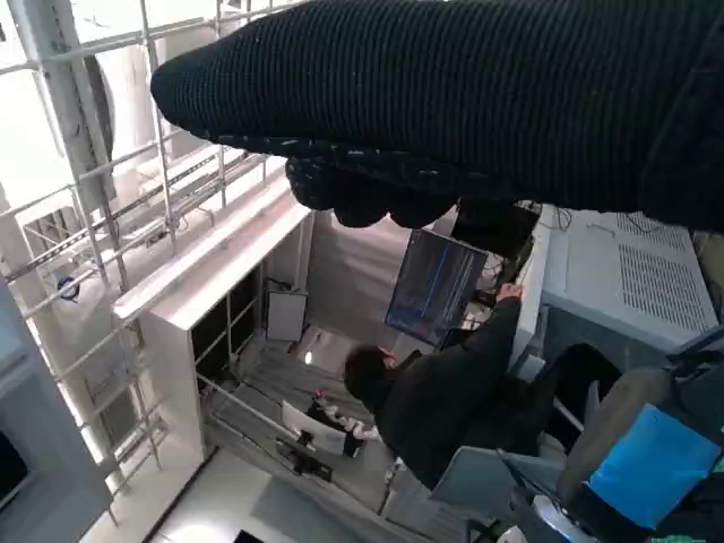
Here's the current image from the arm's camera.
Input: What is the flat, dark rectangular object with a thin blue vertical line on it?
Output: A monitor screen
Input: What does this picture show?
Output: A tilted view of a room with white wire mesh on one side, a person in dark clothes sitting near a screen, and a black ribbed glove-like shape across the top.
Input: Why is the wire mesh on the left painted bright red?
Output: The wire mesh on the left isn't red; it is white.
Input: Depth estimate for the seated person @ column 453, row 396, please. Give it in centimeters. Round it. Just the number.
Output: 115
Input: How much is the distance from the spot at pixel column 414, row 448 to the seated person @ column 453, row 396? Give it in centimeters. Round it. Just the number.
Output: 18
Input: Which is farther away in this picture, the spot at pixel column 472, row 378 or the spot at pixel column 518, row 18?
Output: spot at pixel column 472, row 378
